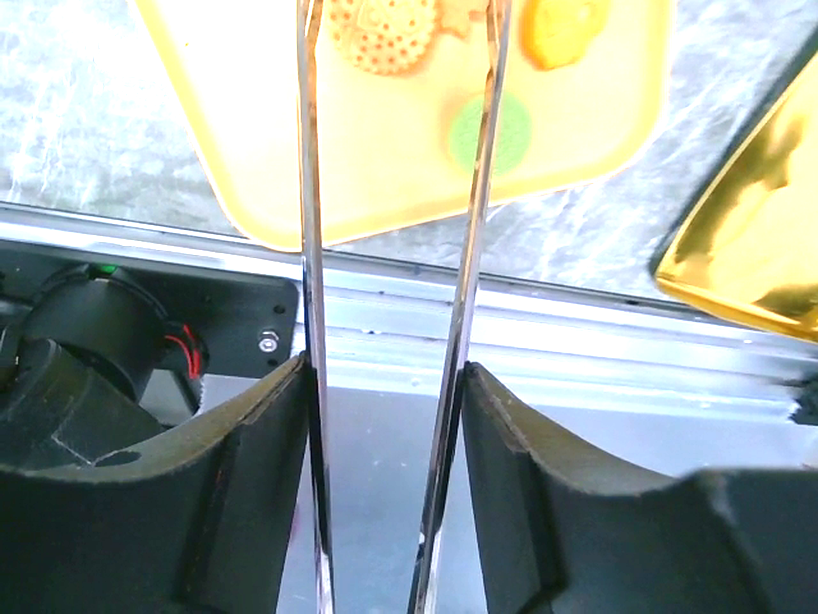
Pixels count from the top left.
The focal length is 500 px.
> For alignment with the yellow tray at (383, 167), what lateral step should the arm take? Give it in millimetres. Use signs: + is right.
-8
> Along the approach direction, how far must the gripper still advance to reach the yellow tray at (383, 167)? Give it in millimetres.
135
